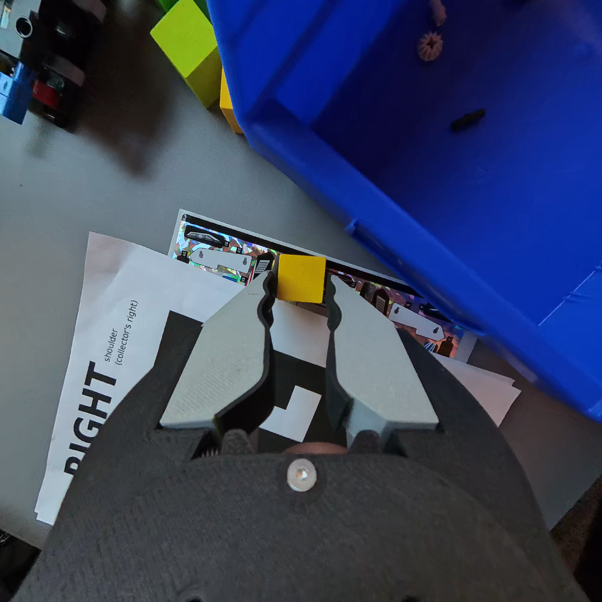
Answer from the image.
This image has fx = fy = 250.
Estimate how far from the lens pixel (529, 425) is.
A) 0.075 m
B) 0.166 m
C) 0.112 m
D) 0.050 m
B
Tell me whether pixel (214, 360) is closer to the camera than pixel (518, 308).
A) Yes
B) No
A
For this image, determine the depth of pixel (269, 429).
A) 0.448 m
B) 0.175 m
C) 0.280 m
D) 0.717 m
B
